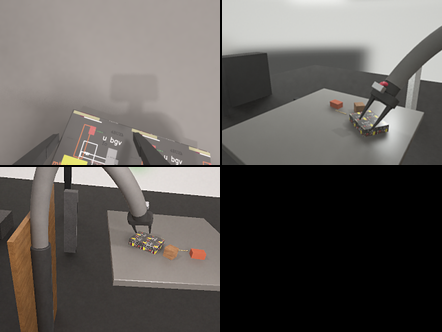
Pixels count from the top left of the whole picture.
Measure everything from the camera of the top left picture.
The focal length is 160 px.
> How much distance separates the camera from pixel 54,13 in cm?
About 26.8 cm
> How much distance separates the camera from pixel 208,88 in cm?
About 24.3 cm
> How much distance separates the camera from pixel 202,45 in cm?
About 30.1 cm
> How much distance separates the camera from pixel 46,57 in cm?
About 21.6 cm
